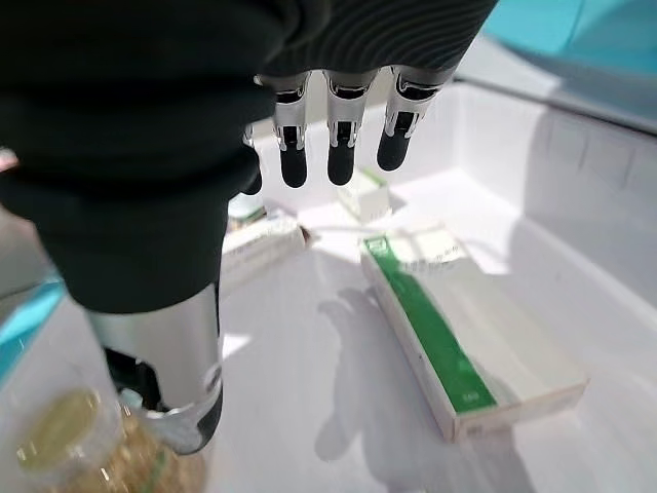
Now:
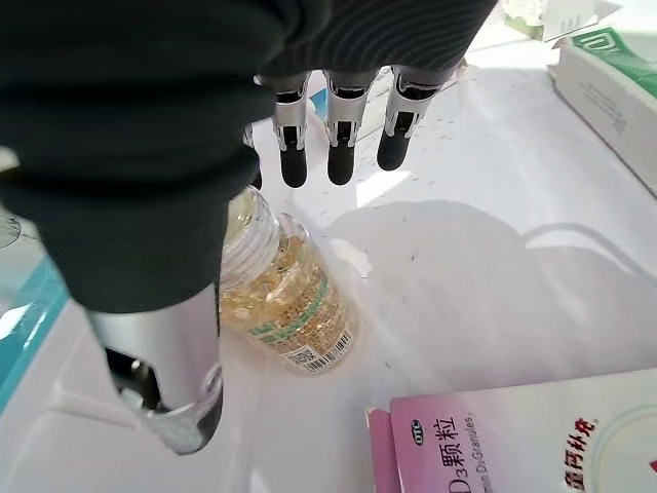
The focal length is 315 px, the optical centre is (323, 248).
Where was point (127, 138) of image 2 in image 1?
on the gripper
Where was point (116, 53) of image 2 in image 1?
on the gripper
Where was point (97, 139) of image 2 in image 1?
on the gripper
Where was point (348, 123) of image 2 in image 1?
on the gripper
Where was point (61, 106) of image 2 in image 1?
on the gripper
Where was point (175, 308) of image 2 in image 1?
on the gripper
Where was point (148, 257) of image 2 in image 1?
on the gripper
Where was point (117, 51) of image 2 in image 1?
on the gripper
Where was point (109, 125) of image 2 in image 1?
on the gripper
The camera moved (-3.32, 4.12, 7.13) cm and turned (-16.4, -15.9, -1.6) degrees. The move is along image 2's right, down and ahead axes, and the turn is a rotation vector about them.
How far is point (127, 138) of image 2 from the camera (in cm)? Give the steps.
Match in image 1: it moves with the camera, so can't triangulate
Estimated depth ≈ 4.2 cm
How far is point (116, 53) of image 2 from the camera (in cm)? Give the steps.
Match in image 1: it moves with the camera, so can't triangulate
Estimated depth ≈ 3.9 cm
